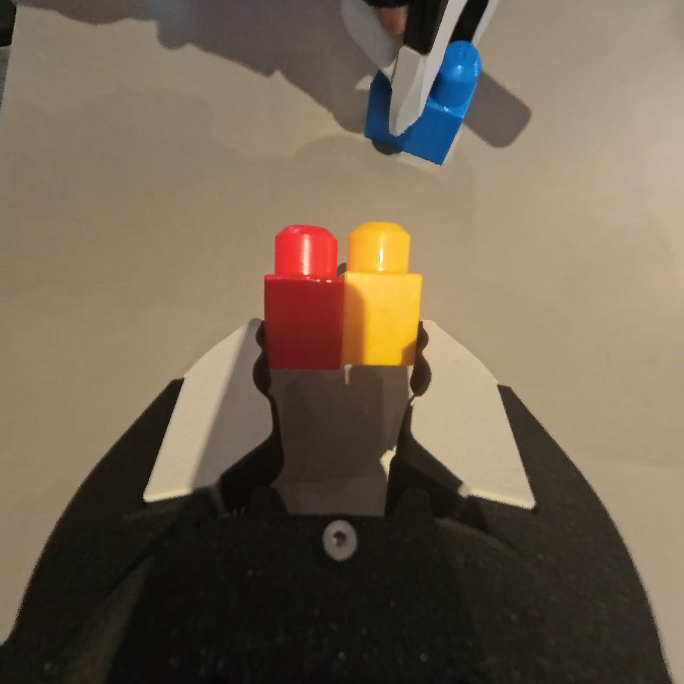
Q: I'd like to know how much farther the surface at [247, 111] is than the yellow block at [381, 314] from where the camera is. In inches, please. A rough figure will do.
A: 4 inches
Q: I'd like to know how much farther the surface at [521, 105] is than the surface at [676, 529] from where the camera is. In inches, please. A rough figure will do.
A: 2 inches
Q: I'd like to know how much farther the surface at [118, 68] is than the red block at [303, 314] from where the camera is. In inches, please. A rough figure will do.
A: 4 inches
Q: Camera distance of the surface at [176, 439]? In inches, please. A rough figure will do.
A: 3 inches
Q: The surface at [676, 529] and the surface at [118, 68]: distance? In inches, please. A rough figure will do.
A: 20 inches
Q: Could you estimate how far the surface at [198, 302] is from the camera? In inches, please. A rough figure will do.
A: 8 inches
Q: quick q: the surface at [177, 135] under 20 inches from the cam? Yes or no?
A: yes
